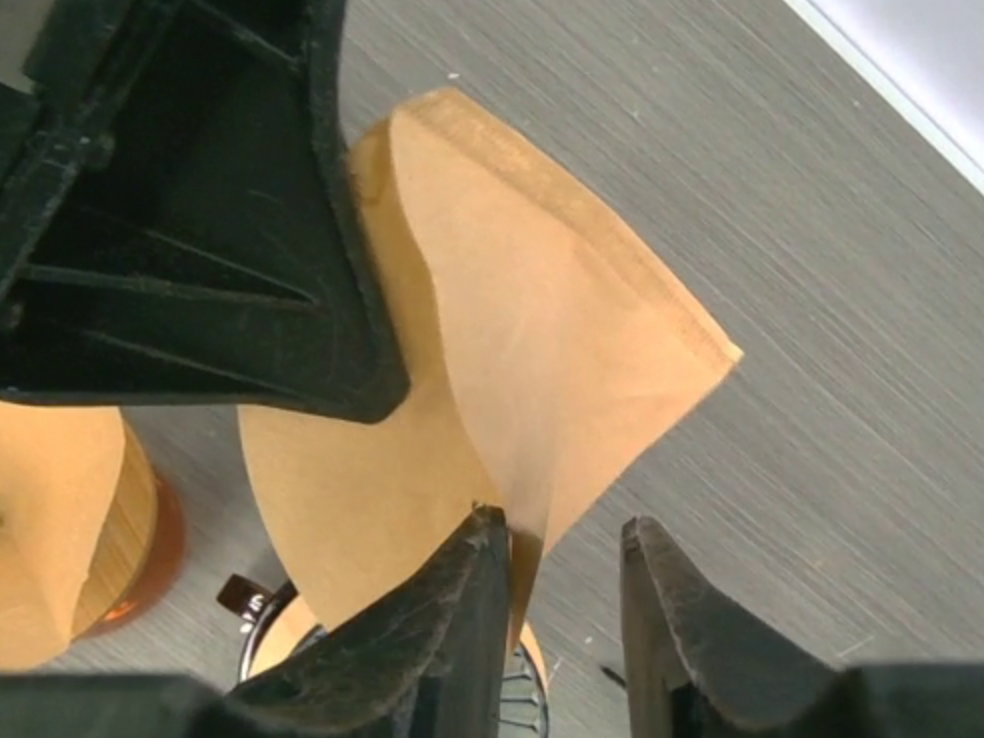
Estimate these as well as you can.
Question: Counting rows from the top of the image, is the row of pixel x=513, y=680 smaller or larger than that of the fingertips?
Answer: Larger.

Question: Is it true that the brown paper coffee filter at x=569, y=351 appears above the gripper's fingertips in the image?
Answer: Yes.

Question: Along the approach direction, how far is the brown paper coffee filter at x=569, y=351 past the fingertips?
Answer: Roughly 2.6 centimeters.

